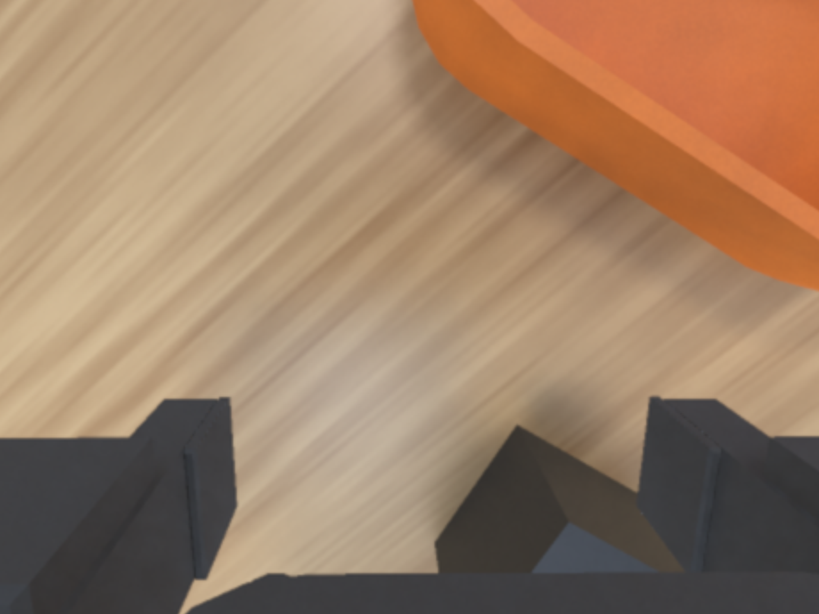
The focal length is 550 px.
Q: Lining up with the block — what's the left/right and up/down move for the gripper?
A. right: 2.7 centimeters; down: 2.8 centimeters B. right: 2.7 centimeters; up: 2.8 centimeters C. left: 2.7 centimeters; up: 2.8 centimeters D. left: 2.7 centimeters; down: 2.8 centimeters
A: A
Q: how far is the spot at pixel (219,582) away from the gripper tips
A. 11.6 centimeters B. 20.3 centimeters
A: A
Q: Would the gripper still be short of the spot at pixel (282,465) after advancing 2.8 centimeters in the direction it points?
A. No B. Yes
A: B
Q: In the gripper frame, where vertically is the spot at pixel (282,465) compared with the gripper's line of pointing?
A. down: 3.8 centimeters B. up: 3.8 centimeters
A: A
